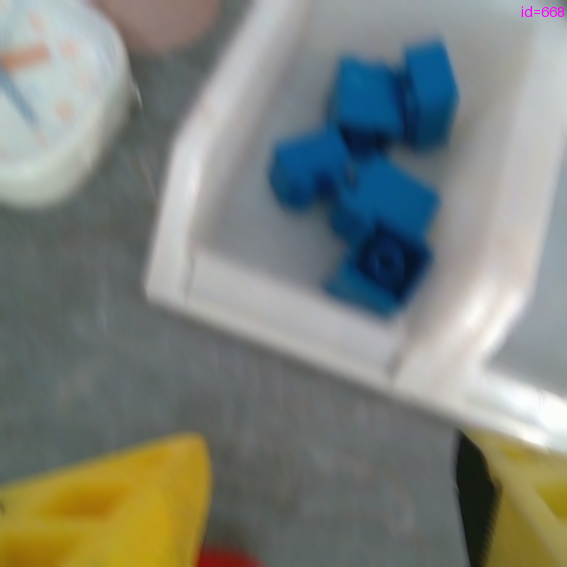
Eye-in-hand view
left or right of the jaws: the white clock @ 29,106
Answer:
left
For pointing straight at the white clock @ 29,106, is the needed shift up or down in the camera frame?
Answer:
up
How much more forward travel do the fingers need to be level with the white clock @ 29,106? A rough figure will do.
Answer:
5 in
